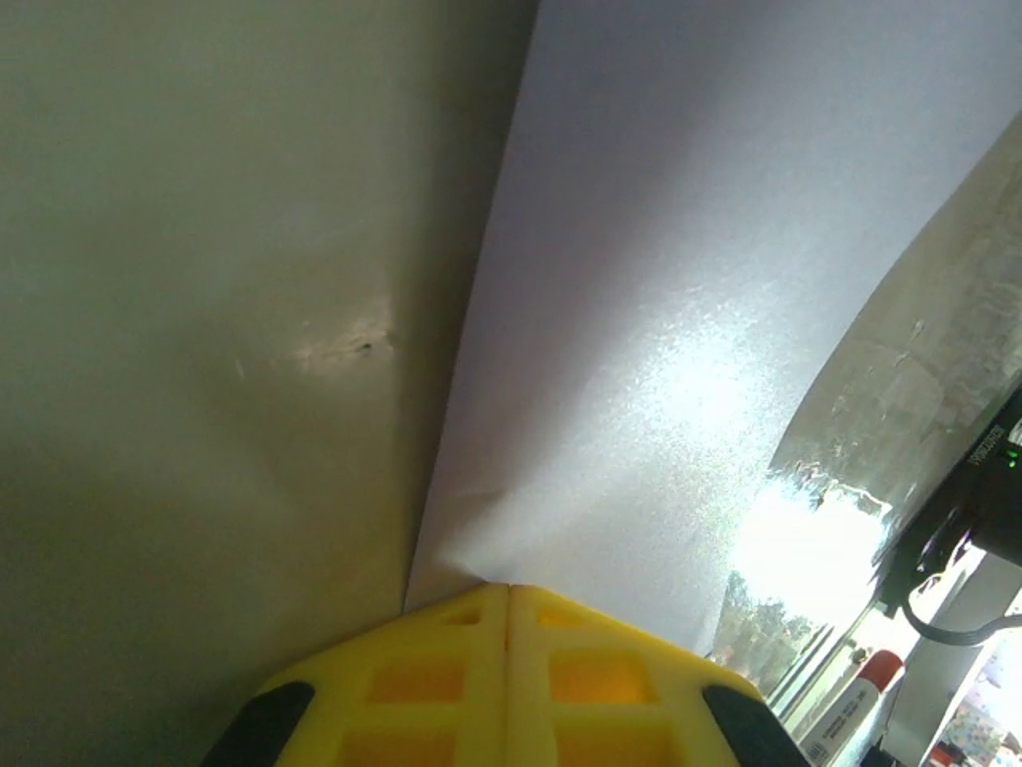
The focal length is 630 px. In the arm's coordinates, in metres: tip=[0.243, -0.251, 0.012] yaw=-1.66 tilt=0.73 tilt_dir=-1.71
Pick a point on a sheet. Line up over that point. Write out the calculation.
Sheet: pixel (687, 320)
Going straight down, the gripper lands at: (499, 612)
Error right in the picture ≈ 0.038 m
Error up in the picture ≈ 0.038 m
Picture right, in the arm's axes = (cos(yaw), sin(yaw)) = (cos(-1.66), sin(-1.66)) = (-0.089, -0.996)
Picture up, in the arm's axes = (-sin(yaw), cos(yaw)) = (0.996, -0.089)
Move = error right × picture right + error up × picture up = 0.038 × (-0.089, -0.996) + 0.038 × (0.996, -0.089) = (0.034, -0.041) m
Target = tip + move = (0.243, -0.251) + (0.034, -0.041) = (0.277, -0.292) m
Length of the move = √(0.034² + (-0.041)²) = 0.053 m
Lined up to begin with (within 0.02 m)? 0.053 ≥ 0.02, so no
